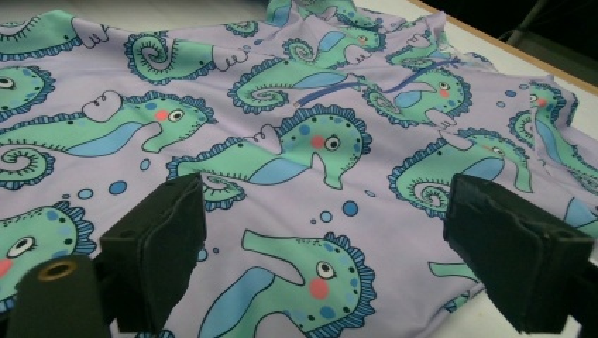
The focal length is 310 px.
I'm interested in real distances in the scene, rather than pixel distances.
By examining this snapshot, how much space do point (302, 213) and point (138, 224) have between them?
95 mm

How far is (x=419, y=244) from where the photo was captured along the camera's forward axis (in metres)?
0.152

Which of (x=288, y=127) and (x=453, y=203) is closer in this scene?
(x=453, y=203)

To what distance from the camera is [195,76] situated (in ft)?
0.691

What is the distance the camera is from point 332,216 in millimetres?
155

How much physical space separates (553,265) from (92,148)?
7.25 inches

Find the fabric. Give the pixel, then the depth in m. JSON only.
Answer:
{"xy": [282, 141], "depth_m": 0.185}

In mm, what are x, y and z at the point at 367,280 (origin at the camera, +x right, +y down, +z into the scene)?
(30, 50, 135)

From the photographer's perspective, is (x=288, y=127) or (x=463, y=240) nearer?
(x=463, y=240)

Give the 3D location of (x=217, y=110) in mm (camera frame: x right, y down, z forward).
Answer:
(-51, -37, 195)

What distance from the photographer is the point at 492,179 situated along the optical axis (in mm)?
193

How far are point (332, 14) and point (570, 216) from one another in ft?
0.850

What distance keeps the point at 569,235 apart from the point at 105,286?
3.69 inches

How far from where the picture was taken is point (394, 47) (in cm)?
29.9

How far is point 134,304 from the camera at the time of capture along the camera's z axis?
0.209 ft

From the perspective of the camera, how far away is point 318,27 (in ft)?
0.943

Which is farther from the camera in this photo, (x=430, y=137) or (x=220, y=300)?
(x=430, y=137)

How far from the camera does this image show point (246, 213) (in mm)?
143
